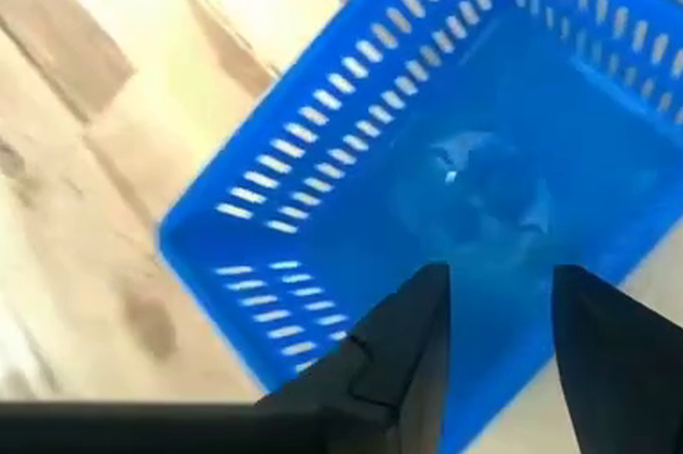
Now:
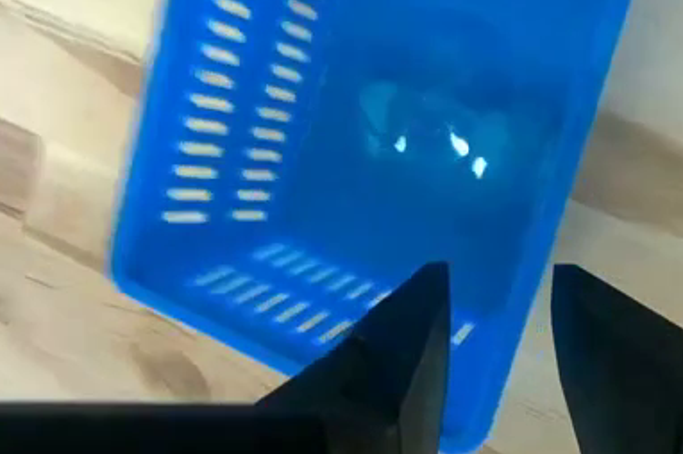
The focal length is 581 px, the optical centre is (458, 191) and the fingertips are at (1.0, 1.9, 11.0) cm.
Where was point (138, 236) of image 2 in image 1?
[193, 214]
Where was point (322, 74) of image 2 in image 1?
[392, 142]
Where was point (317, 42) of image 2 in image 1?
[402, 116]
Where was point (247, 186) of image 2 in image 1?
[293, 205]
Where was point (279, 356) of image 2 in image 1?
[265, 369]
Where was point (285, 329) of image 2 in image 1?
[274, 346]
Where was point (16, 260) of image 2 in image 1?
[62, 157]
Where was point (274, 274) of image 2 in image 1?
[281, 288]
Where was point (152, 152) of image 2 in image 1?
[237, 154]
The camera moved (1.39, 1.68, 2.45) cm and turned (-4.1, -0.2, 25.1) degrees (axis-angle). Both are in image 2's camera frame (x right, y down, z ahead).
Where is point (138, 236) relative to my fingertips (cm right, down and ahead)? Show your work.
Match in image 1: (193, 214)
Lens distortion: small
Corrected for the turn = (193, 214) rotated by (4.1, 0.2, -25.1) degrees = (223, 283)
Disparity in x = 223 − 138 = 85 px
Pixels from centre = 223 − 458 = -235 px
Depth = (focal length × move right − pixels from centre × move ahead) ÷ disparity = (581 × 1.39 − (-235) × 2.45) ÷ 85 = (807.59 − (-575.75)) ÷ 85 = 1383.34 ÷ 85 = 16.3 cm
Right of the camera = (x − centre x) × depth ÷ focal length = (138 − 458) × 16.3 ÷ 581 = -9.0 cm
Down from the camera = (y − centre y) × depth ÷ focal length = (236 − 191) × 16.3 ÷ 581 = 1.3 cm
Offset = (right, down, depth) − fingertips = (-9.0, 1.3, 16.3) − (1.0, 1.9, 11.0) = (-10.0, -0.6, 5.3) cm
Would closing now pinch that exact spot? no
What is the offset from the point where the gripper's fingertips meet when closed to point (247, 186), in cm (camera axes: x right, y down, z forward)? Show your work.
Match in image 1: (293, 205)
Lens distortion: small
Corrected for the turn = (293, 205) rotated by (4.1, 0.2, -25.1) degrees = (308, 233)
Disparity in x = 308 − 247 = 61 px
Pixels from centre = 308 − 458 = -150 px
Depth = (focal length × move right − pixels from centre × move ahead) ÷ disparity = (581 × 1.39 − (-150) × 2.45) ÷ 61 = (807.59 − (-367.5)) ÷ 61 = 1175.09 ÷ 61 = 19.3 cm
Right of the camera = (x − centre x) × depth ÷ focal length = (247 − 458) × 19.3 ÷ 581 = -7.0 cm
Down from the camera = (y − centre y) × depth ÷ focal length = (186 − 191) × 19.3 ÷ 581 = -0.2 cm
Offset = (right, down, depth) − fingertips = (-7.0, -0.2, 19.3) − (1.0, 1.9, 11.0) = (-8.0, -2.1, 8.3) cm
Would closing now pinch that exact spot? no
